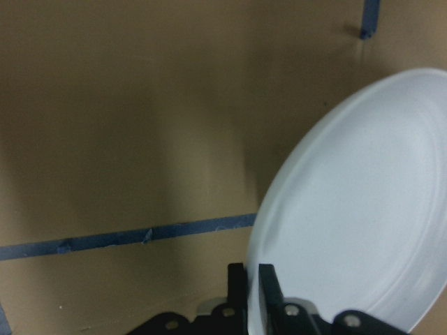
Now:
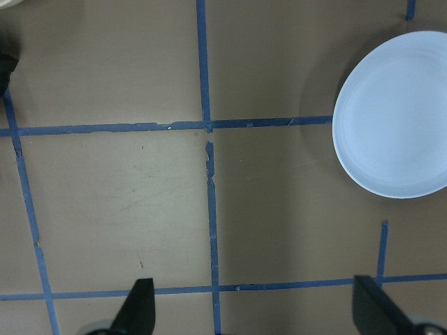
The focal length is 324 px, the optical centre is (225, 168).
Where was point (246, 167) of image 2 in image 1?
[76, 315]
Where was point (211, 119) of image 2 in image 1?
out of view
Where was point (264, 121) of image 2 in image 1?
[94, 240]
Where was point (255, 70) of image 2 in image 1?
[51, 150]
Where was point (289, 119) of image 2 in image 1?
[145, 231]
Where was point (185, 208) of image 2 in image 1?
out of view
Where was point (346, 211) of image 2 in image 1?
out of view
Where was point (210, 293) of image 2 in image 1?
out of view
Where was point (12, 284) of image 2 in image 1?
out of view
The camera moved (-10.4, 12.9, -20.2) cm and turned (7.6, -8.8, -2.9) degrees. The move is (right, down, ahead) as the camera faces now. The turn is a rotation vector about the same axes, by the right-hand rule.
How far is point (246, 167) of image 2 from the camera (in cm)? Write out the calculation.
Match in image 1: (76, 315)
Lens distortion: small
With the camera's turn undone = (76, 315) rotated by (-7.6, 8.8, 2.9) degrees = (117, 353)
Shift in y = 353 - 167 = 186 px
Pixels from centre = 353 - 168 = 185 px
Depth = (focal length * move down - pixels from centre * move ahead) / shift = (324 * 12.9 - 185 * (-20.2)) / 186 = (4179.6 - (-3737)) / 186 = 7916.6 / 186 = 42.6 cm
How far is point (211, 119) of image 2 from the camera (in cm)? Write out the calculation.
Match in image 1: out of view, so can't triangulate
Estimated depth: about 40.7 cm
